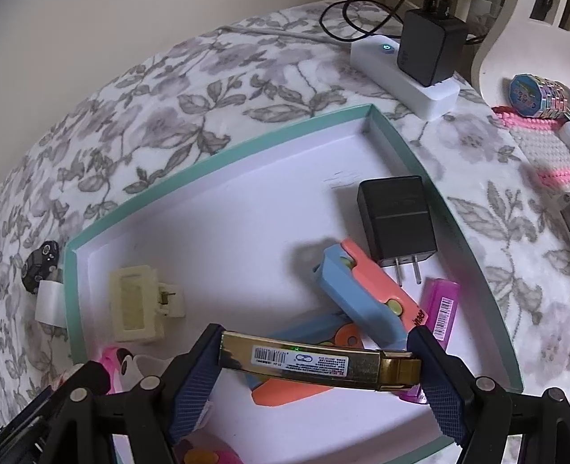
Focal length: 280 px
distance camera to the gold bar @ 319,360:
0.093 m
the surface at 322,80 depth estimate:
0.248 m
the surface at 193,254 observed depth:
0.196 m
